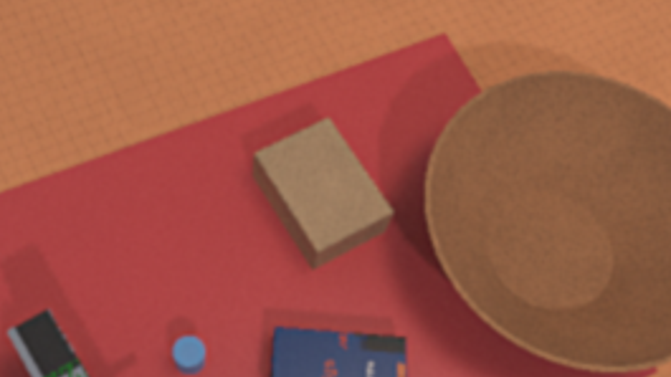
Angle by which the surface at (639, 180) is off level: 46°
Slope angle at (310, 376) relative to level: 0°
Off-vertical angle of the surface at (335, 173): 90°
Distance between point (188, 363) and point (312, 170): 5 inches
